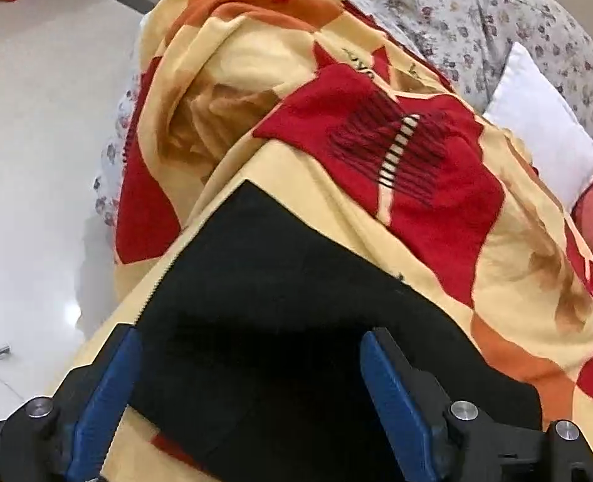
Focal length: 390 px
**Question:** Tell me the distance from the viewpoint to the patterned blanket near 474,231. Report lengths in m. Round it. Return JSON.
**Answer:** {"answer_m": 0.35}

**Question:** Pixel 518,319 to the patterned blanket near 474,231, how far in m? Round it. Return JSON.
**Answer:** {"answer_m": 0.11}

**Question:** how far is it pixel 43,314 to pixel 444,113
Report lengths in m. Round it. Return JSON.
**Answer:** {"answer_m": 0.68}

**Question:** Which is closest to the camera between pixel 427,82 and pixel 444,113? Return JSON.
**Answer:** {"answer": "pixel 444,113"}

